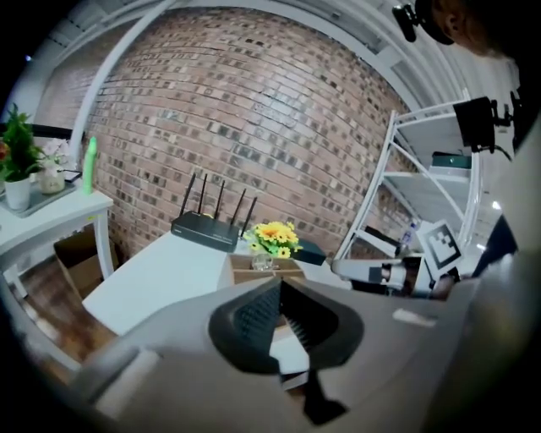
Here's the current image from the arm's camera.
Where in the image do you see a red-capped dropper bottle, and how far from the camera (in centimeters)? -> not visible
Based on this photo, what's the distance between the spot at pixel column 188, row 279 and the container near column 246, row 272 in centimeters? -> 16.7 cm
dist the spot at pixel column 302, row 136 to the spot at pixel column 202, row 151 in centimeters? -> 51.1 cm
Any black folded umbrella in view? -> no
